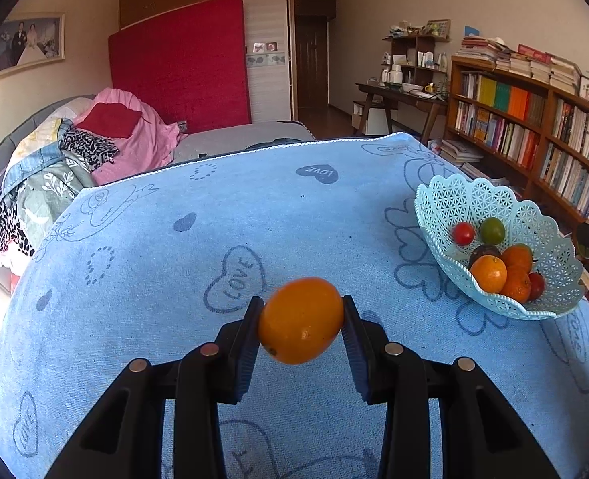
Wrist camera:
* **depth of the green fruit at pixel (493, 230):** 217 millimeters.
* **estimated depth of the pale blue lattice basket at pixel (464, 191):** 257 millimeters.
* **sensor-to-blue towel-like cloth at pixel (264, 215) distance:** 301 millimeters.
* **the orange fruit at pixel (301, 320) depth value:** 97 millimeters.
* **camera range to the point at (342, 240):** 261 millimeters.
